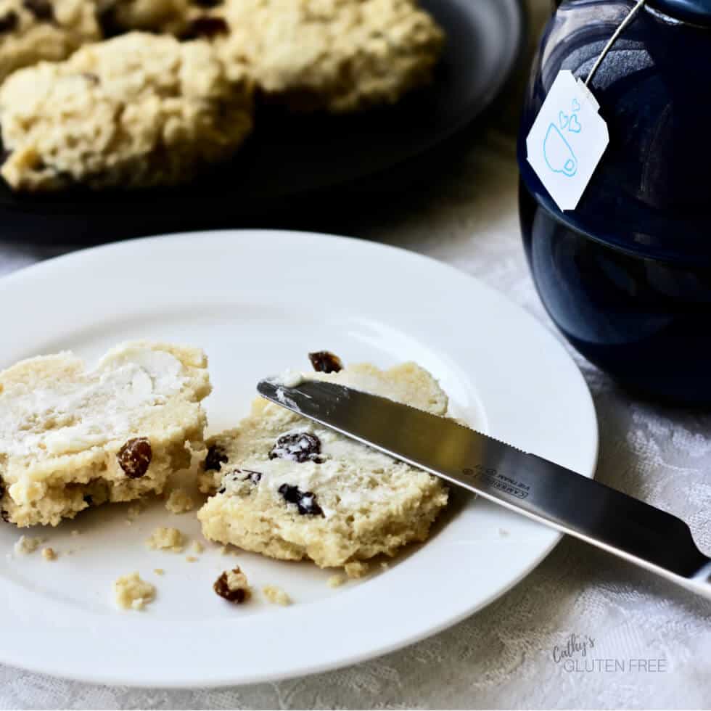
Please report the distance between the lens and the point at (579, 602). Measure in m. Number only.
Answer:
0.404
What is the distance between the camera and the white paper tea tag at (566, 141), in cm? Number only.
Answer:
41.6
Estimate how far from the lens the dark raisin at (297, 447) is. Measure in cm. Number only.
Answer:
41.8
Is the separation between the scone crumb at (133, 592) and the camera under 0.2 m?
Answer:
No.
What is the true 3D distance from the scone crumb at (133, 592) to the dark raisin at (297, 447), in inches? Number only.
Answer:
2.5
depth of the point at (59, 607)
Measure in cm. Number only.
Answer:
38.5
